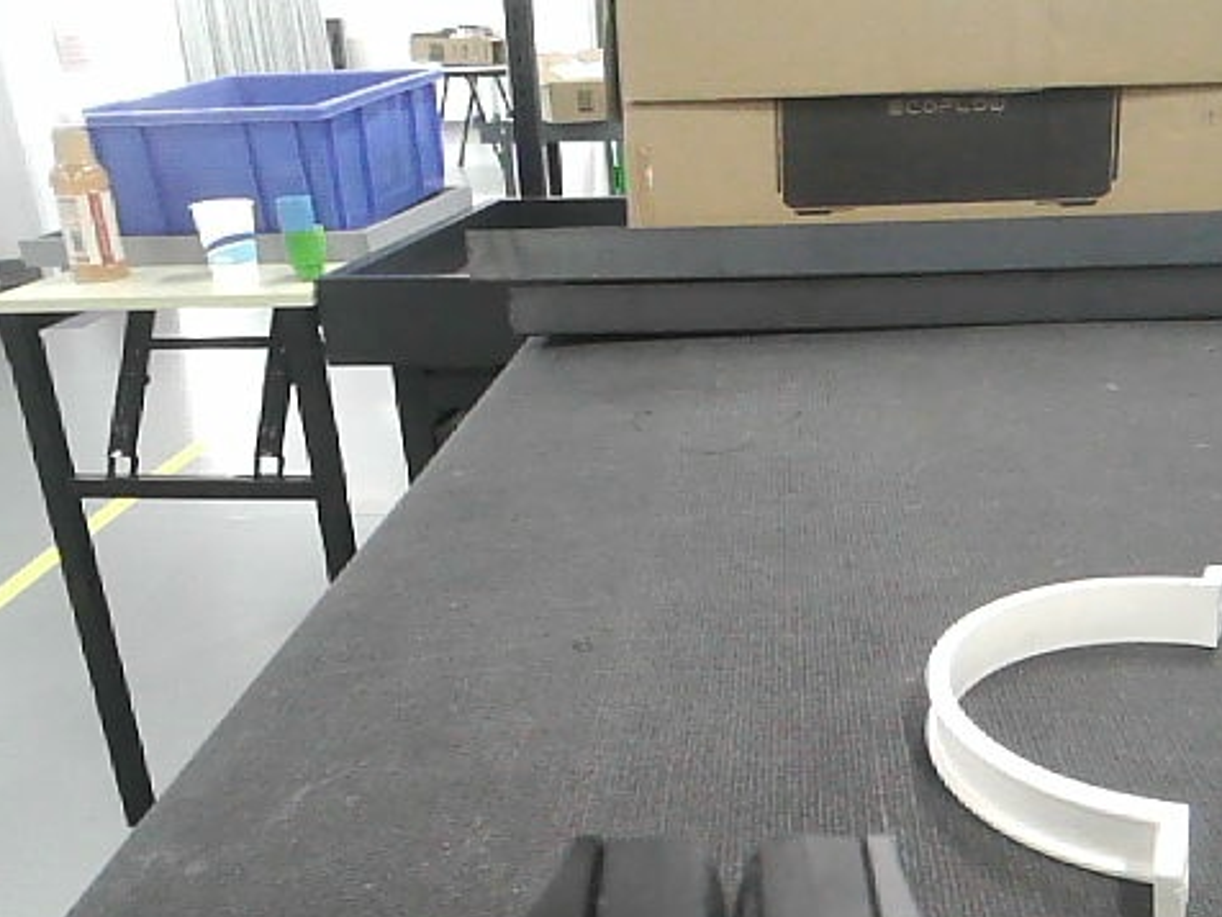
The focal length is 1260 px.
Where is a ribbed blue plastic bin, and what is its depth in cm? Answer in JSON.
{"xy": [345, 139], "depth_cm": 167.7}
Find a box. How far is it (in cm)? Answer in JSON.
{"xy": [1174, 147], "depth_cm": 93.8}
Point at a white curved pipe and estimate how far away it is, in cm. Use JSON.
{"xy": [1082, 823], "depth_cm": 35.5}
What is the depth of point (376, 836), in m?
0.395
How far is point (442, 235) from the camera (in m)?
1.830
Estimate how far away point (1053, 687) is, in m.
0.454
